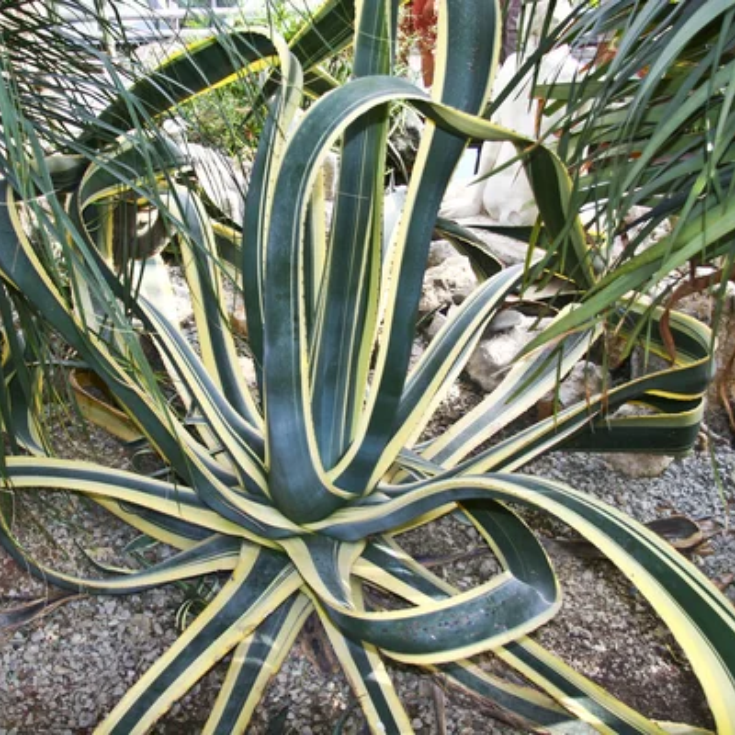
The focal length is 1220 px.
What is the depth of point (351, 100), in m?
1.482
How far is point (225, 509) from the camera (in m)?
1.916
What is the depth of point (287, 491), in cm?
185.1
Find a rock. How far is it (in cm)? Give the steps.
Position in the image: (500, 353)
Endpoints: (473, 379), (550, 320)
Size in pixels = sqrt((550 - 473)^2 + (379 - 320)^2) = 97 px
Physical size: about 20.4 cm
Depth = focal length * physical size / size in pixels = 1220 * 20.4 / 97 = 256.6 cm
